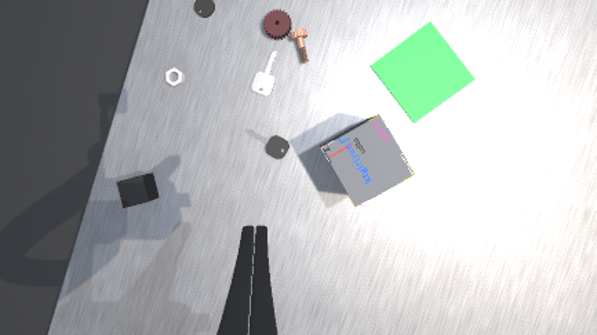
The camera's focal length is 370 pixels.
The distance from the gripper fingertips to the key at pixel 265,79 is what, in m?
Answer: 0.286
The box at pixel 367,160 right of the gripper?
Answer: yes
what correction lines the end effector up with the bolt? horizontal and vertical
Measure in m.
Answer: 0.040 to the right, then 0.042 up
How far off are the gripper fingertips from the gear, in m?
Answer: 0.319
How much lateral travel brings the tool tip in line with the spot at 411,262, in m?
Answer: 0.168 to the right
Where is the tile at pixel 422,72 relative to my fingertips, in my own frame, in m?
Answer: 0.180 to the right, then 0.006 up, then 0.271 forward
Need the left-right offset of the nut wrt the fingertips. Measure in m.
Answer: 0.116 to the left
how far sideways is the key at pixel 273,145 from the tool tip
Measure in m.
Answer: 0.008 to the right
